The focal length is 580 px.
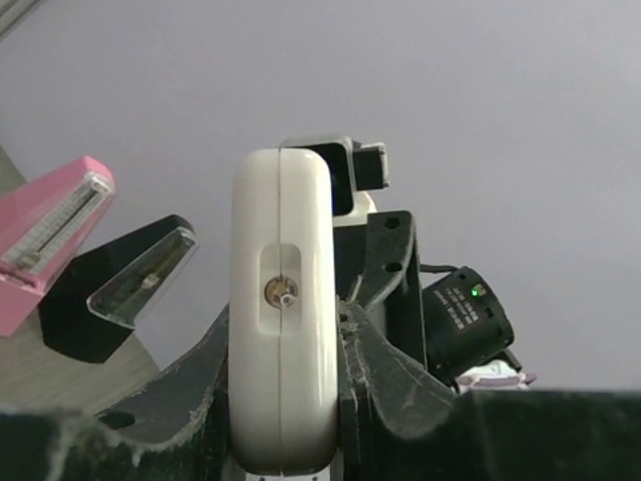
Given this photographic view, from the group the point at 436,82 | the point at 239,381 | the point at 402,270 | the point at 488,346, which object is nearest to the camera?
the point at 239,381

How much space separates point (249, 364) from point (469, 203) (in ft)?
2.44

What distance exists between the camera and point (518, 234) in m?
0.80

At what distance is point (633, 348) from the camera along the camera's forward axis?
0.78 meters

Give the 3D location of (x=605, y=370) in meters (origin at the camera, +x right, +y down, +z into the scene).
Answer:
(0.387, 0.177, 0.787)

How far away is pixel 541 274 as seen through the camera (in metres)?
0.79

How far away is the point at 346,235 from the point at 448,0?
0.62 meters

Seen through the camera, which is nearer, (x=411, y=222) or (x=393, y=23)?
(x=411, y=222)

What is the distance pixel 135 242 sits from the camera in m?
0.67

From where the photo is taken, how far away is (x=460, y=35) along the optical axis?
2.614 feet

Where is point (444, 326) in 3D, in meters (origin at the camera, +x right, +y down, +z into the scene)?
(0.072, 0.051, 0.340)

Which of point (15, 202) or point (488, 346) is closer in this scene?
point (488, 346)

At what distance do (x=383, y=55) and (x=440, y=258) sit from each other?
29.5 centimetres

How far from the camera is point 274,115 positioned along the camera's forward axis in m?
0.83

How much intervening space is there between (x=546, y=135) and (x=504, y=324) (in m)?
0.52

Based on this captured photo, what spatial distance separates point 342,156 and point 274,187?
0.21m

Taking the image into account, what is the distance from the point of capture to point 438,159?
80.6cm

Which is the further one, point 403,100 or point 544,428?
point 403,100

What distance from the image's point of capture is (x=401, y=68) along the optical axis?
0.81 m

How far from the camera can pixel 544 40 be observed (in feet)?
2.57

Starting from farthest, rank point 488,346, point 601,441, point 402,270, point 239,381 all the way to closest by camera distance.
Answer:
1. point 488,346
2. point 402,270
3. point 239,381
4. point 601,441

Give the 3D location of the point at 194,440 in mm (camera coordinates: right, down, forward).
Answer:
(-15, 23, 67)
